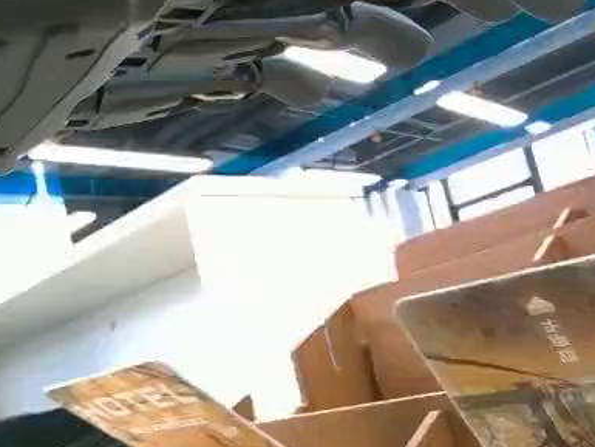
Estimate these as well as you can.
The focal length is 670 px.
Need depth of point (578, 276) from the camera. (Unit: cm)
Roughly 8.6 centimeters.
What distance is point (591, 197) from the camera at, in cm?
Around 22.3 centimeters.
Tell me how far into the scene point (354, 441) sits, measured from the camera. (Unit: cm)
It's about 17.4 centimeters away.
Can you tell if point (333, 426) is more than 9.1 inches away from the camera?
no
